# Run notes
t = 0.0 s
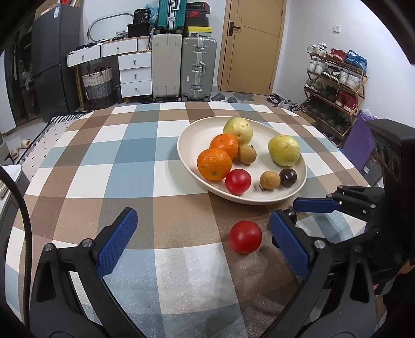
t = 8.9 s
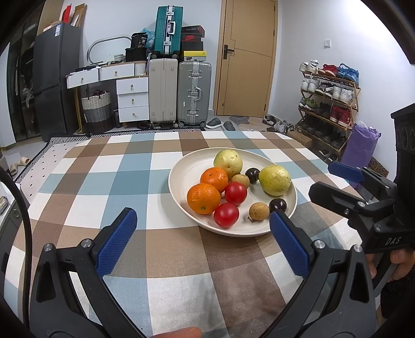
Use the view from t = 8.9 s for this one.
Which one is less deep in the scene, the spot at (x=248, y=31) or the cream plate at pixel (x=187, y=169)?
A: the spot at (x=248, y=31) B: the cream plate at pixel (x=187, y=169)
B
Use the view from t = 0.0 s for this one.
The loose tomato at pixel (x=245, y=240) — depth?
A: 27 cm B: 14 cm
B
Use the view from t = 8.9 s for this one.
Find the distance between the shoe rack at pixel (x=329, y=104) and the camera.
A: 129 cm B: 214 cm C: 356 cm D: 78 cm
A
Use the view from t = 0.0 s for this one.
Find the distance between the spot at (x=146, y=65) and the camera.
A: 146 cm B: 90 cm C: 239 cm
A
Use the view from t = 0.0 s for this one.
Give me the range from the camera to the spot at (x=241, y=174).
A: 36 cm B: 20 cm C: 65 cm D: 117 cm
B
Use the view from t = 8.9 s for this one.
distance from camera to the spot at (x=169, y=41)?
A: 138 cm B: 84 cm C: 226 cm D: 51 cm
A
